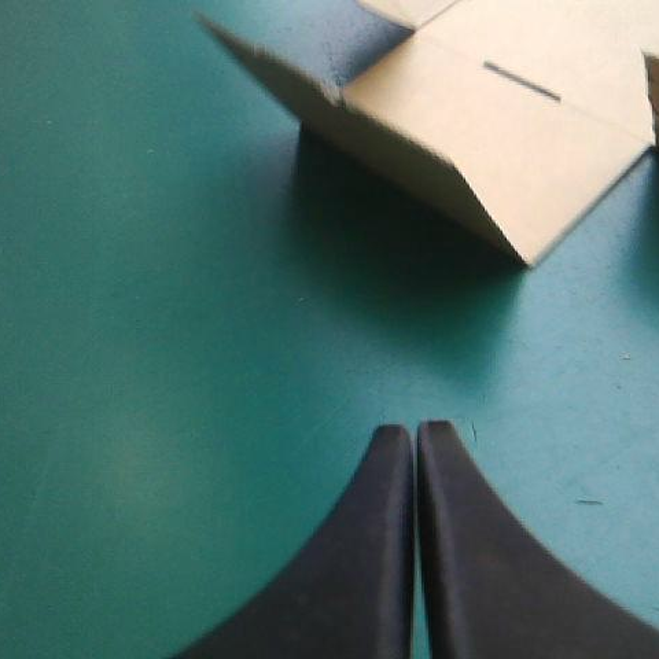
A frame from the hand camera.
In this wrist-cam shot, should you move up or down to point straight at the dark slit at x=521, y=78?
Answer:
up
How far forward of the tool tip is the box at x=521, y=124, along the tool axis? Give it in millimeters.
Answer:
298
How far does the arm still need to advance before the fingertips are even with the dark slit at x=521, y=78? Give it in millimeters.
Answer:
332
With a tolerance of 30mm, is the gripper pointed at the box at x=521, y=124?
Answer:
nope
